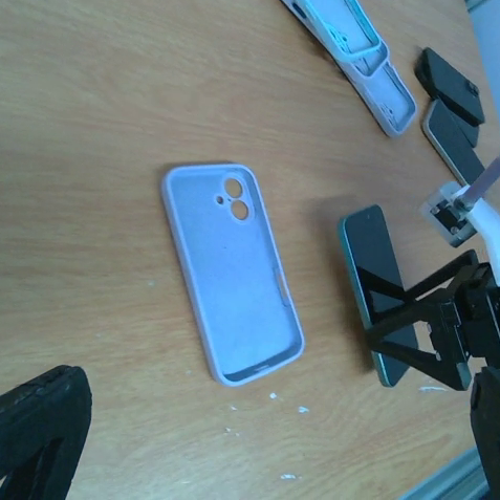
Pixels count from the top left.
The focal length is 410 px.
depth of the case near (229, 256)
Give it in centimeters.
From the lens, the case near (229, 256) is about 29.5cm away.
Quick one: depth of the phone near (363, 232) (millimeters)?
In camera coordinates, the phone near (363, 232) has a depth of 348mm.
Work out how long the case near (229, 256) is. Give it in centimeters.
End to end, the case near (229, 256) spans about 15.2cm.
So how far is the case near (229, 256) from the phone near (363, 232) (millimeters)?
Between the case near (229, 256) and the phone near (363, 232), the distance is 121mm.
